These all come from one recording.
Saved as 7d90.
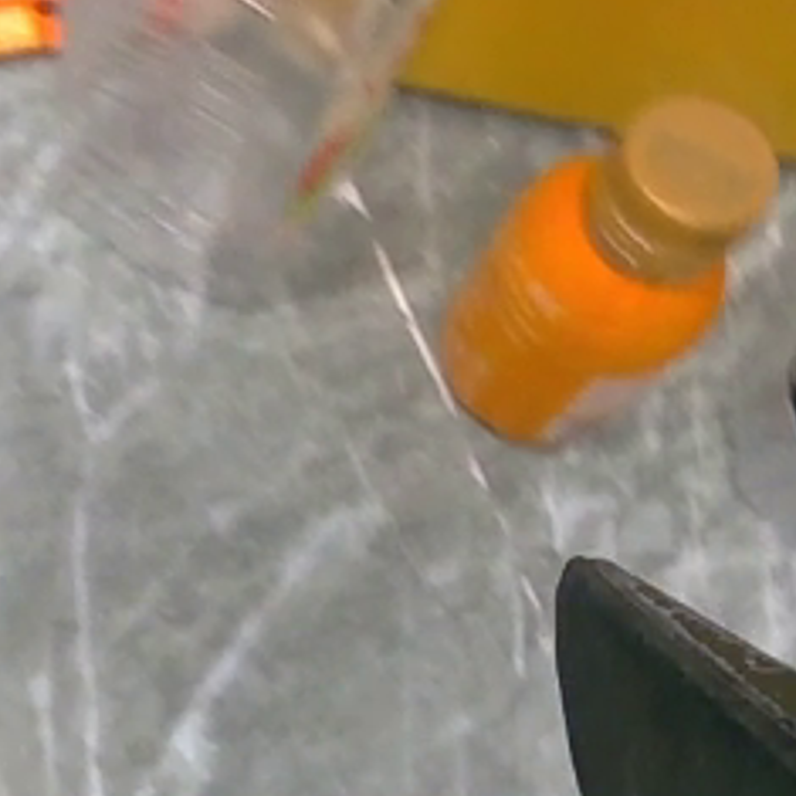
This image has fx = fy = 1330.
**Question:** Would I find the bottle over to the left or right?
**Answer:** right

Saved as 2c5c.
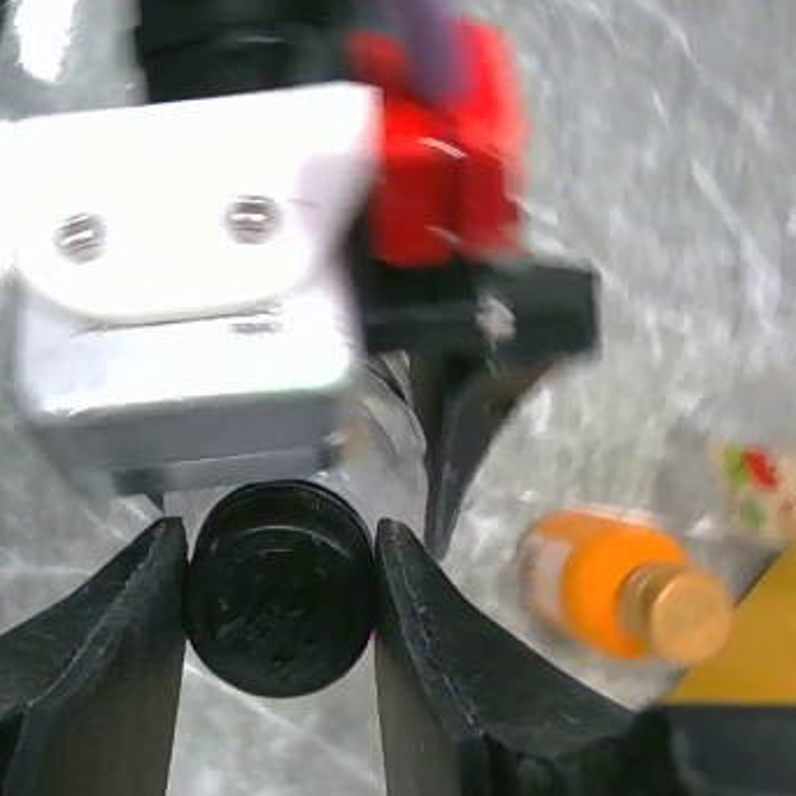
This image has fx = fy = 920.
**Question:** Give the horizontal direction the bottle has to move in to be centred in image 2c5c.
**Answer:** left

